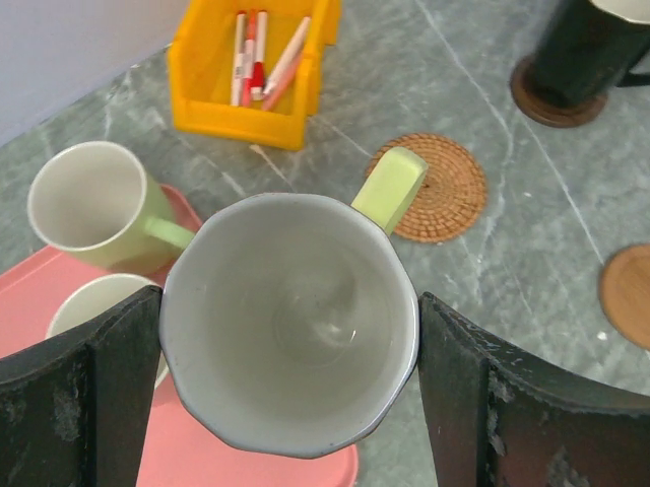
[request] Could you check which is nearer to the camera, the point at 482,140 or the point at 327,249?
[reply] The point at 327,249.
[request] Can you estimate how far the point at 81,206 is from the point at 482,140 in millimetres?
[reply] 349 mm.
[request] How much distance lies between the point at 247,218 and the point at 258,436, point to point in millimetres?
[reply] 68 mm.
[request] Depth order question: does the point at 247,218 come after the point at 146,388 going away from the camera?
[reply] Yes.
